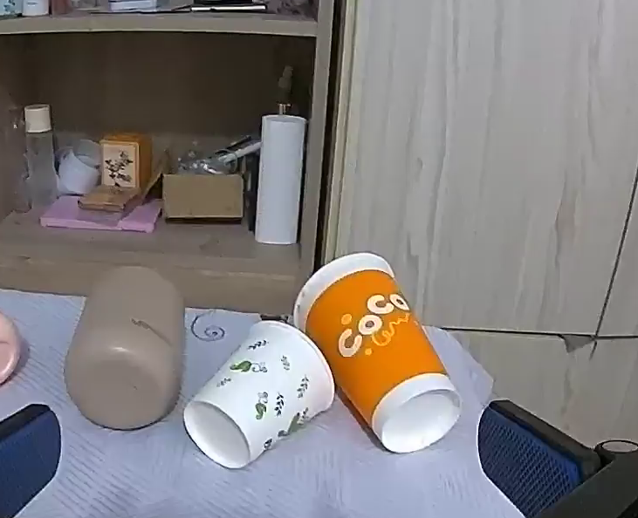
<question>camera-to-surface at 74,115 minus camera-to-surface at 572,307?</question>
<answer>186 mm</answer>
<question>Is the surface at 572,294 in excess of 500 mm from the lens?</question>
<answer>yes</answer>
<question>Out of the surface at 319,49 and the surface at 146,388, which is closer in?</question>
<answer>the surface at 146,388</answer>
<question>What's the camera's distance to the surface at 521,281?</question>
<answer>803 mm</answer>
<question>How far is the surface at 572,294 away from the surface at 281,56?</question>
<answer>566 mm</answer>
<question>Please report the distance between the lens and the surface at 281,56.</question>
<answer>993 mm</answer>
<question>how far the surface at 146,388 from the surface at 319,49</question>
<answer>494 mm</answer>
